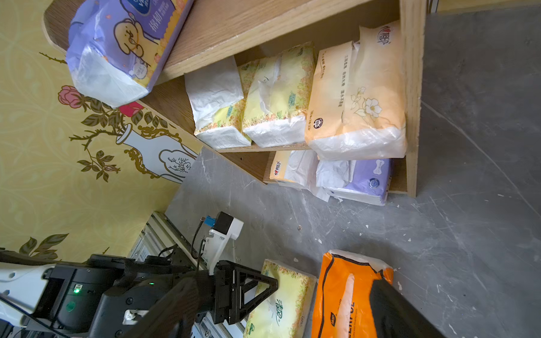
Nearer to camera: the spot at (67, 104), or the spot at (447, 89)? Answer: the spot at (447, 89)
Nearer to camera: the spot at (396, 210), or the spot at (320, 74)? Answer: the spot at (320, 74)
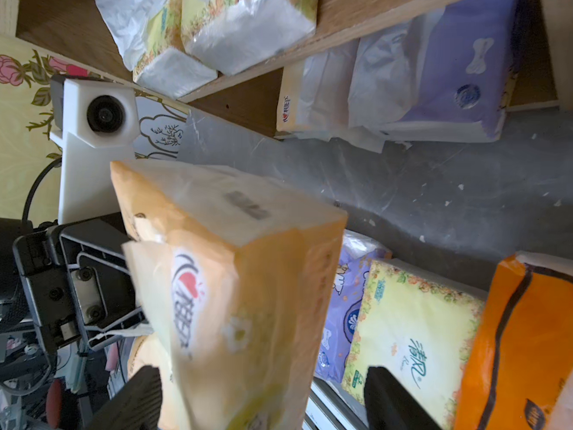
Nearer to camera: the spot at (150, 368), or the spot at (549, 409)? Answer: the spot at (150, 368)
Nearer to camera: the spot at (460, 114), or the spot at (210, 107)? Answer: the spot at (460, 114)
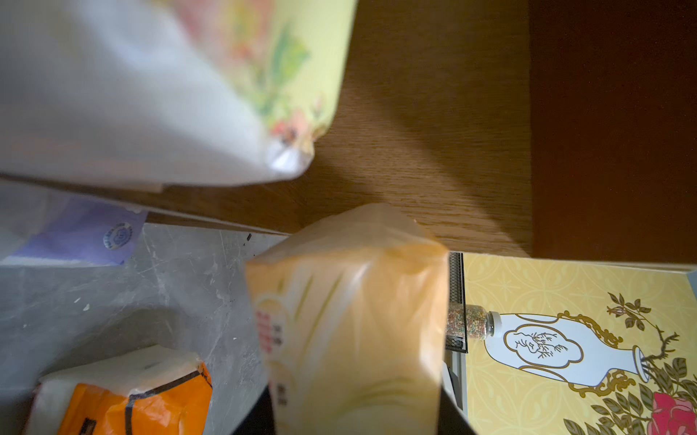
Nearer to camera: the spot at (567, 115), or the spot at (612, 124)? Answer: the spot at (612, 124)
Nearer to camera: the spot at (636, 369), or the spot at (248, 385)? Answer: the spot at (248, 385)
